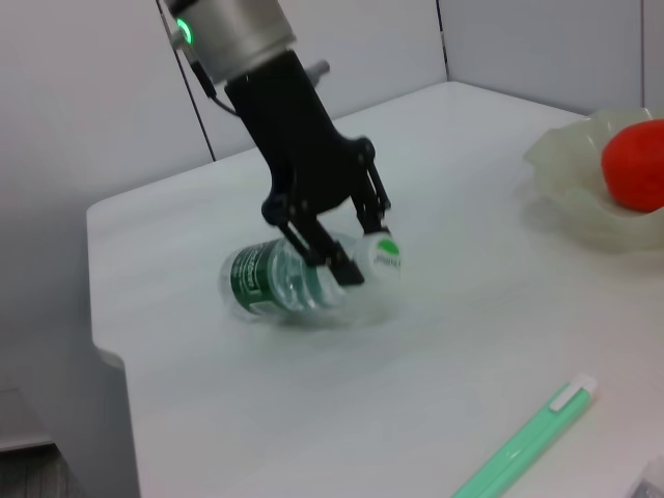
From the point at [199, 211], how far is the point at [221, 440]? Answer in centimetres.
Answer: approx 41.7 centimetres
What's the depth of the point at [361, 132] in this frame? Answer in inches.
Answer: The depth is 35.6 inches.
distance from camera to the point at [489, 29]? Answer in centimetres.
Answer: It's roughly 88.9 centimetres from the lens.
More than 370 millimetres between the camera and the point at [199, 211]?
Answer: yes
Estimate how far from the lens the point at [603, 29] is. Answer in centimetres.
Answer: Somewhere near 70.0 centimetres.
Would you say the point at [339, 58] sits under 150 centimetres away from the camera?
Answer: yes
